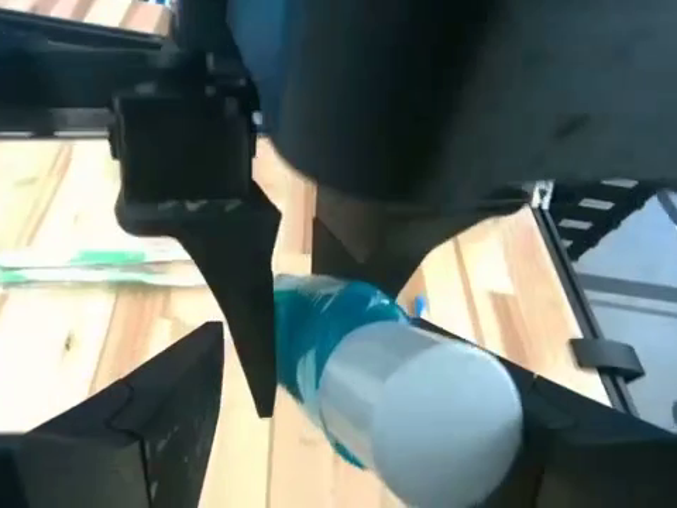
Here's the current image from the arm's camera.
- What left-right shift would put the TCP in line with the white cap near <419, 392> in centimeters?
- About 0.9 cm to the right, I think.
- Estimate the distance between the camera and the white cap near <419, 392>. Give it in centimeters.
- 5.9 cm.
